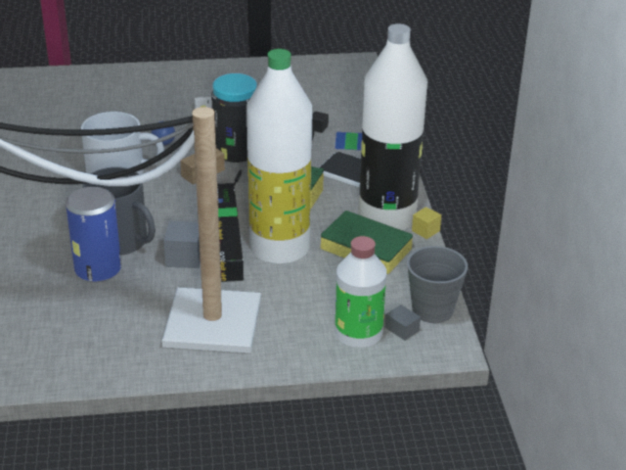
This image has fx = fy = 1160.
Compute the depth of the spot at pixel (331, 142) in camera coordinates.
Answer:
roughly 1.94 m
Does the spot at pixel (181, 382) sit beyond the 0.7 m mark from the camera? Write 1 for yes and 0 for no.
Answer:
1
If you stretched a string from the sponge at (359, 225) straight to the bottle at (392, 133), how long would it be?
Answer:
roughly 0.15 m
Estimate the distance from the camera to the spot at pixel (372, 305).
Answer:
roughly 1.49 m
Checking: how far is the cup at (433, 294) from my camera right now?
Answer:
roughly 1.53 m
